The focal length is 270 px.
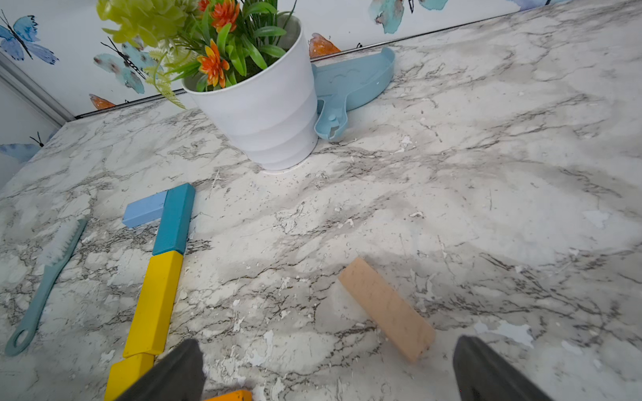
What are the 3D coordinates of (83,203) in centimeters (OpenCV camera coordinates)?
(-36.3, 0.5, 41.0)

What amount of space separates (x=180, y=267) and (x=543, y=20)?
530mm

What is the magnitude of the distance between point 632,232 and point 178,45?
38.9 centimetres

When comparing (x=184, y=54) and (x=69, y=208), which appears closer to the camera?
(x=184, y=54)

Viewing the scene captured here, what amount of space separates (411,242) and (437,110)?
0.164 meters

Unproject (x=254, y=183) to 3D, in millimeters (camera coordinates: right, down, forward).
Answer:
(-80, -19, 326)

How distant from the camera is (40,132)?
619 millimetres

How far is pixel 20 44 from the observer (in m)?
0.527

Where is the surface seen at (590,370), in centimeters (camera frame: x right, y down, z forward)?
(15.8, 9.3, 15.2)

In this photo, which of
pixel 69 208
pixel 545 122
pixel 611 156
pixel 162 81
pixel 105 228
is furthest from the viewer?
pixel 69 208

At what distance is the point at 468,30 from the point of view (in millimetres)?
382

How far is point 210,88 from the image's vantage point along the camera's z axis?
25.4cm

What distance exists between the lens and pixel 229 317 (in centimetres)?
23.7

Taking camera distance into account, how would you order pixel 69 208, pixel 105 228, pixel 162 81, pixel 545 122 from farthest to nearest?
pixel 69 208 → pixel 105 228 → pixel 162 81 → pixel 545 122

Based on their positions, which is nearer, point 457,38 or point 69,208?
point 457,38

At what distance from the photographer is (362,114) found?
34.1 cm

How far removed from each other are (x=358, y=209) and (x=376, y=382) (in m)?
0.136

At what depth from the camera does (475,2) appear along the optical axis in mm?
406

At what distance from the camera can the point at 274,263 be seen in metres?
0.255

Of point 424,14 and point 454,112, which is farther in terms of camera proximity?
point 424,14

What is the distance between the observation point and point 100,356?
25.2 cm

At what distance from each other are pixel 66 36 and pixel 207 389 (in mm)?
652

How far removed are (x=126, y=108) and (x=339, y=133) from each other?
0.530 meters
